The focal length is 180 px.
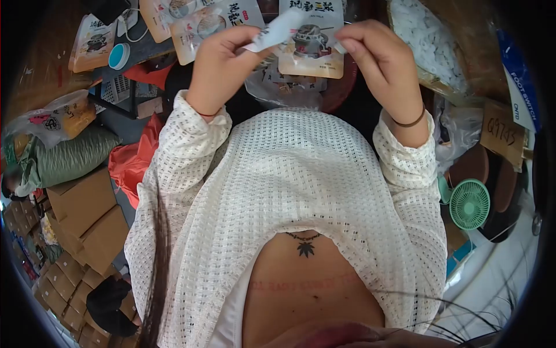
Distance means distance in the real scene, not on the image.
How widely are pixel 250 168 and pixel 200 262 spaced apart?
16.1cm

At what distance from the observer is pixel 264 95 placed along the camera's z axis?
44.8 centimetres

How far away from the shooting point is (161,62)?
496 mm

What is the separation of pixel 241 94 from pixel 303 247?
0.387 meters

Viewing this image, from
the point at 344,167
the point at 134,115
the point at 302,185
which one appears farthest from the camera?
the point at 134,115

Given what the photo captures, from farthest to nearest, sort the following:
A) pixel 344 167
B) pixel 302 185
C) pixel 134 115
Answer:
1. pixel 134 115
2. pixel 344 167
3. pixel 302 185

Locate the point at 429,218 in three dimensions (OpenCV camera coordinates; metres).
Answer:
(0.249, 0.071, 0.198)

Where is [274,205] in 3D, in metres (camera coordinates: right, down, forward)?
(0.002, 0.038, 0.216)

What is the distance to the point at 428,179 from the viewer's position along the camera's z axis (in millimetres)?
226

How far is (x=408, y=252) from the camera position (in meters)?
0.163

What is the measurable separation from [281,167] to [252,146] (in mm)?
86

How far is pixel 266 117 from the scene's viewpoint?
345 mm

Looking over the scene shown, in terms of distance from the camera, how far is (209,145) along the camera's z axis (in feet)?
0.819

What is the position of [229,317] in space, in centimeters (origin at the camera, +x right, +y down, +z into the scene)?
(-4.2, 13.7, 12.8)

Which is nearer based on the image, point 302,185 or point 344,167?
point 302,185

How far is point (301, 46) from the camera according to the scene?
21.3 cm

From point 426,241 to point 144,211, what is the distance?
424mm

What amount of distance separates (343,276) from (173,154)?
10.74 inches

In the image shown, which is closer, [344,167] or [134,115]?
[344,167]

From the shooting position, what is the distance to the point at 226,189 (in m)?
0.242

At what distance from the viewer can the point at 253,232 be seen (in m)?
0.194

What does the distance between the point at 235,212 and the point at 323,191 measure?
11.1 centimetres
